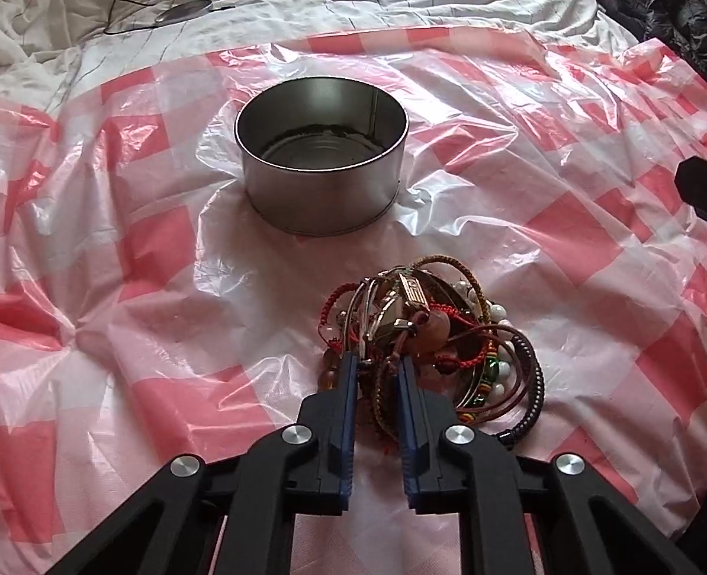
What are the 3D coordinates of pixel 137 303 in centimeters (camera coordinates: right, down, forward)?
(-10.7, 0.9, 15.8)

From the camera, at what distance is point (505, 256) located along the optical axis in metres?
0.19

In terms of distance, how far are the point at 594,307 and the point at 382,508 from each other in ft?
0.49

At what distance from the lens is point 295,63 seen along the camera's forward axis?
31.0 cm

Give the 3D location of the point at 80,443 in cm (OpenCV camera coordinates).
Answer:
(-11.5, 6.6, 11.0)

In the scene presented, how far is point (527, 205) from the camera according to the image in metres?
0.21

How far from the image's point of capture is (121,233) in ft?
0.61

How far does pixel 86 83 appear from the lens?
278 millimetres

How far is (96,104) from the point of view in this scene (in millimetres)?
239

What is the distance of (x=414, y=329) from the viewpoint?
12.6 cm

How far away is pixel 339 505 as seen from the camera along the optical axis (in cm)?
6.7

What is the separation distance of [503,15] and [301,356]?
73.4 cm

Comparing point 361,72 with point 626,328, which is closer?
point 626,328

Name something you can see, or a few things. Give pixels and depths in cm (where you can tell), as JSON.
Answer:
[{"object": "round metal tin", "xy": [323, 165]}, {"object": "red-and-white checked plastic sheet", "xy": [77, 302], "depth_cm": 16.8}]

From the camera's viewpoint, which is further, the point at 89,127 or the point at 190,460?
the point at 89,127

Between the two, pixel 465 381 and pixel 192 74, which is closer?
pixel 465 381

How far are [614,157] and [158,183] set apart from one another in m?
0.39

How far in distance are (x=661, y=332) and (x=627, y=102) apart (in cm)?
38.5
